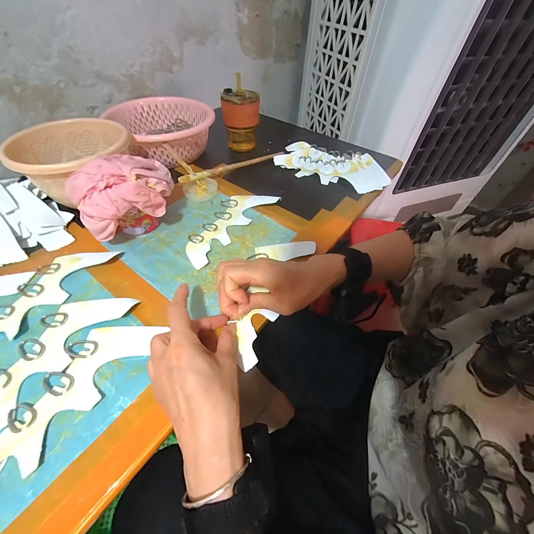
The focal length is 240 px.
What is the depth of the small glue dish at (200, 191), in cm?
47.4
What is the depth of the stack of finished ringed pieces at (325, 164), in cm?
54.2
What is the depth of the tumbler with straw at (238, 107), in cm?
56.2
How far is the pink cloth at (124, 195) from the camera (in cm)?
34.9
